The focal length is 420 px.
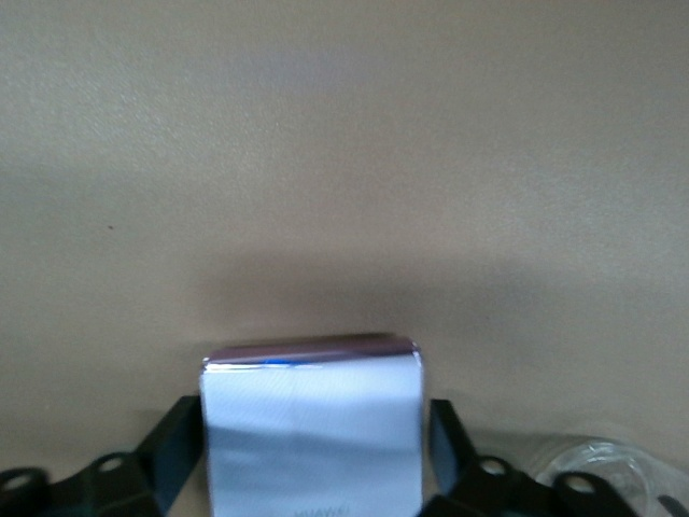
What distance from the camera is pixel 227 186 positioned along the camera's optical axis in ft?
0.486

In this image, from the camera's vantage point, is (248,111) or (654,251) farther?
(654,251)

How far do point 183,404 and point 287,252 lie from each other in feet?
0.207

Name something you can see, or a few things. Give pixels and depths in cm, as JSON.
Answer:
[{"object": "phone", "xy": [312, 431], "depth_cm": 14.0}]

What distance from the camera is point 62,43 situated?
138 mm

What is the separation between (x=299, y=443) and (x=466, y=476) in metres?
0.060

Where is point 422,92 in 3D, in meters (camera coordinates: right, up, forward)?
(0.027, 0.061, 0.151)

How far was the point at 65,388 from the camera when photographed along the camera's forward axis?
5.91 inches

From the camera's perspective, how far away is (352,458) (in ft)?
0.471

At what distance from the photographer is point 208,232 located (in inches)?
5.87

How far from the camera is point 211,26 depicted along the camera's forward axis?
0.465 feet

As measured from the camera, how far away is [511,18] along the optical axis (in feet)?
0.498

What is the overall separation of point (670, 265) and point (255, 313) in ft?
0.551

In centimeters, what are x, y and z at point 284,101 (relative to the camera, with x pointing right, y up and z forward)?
(-2.2, 5.6, 14.7)

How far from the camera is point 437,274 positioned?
0.159m

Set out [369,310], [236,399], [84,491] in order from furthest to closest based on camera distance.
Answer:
[369,310] → [236,399] → [84,491]

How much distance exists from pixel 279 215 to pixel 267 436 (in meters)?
0.076

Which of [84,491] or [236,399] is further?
[236,399]
